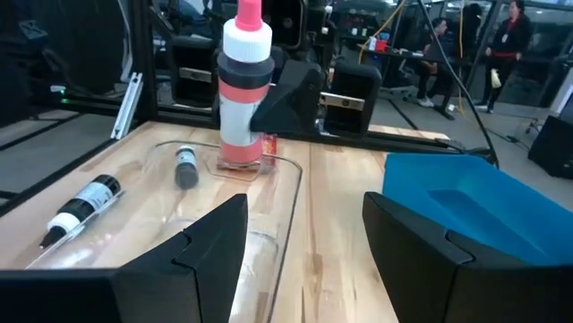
width of the white label near (96,194) in scene: 3.2 cm
closer one (the pink nozzle near (247,21), the white label near (96,194)): the pink nozzle
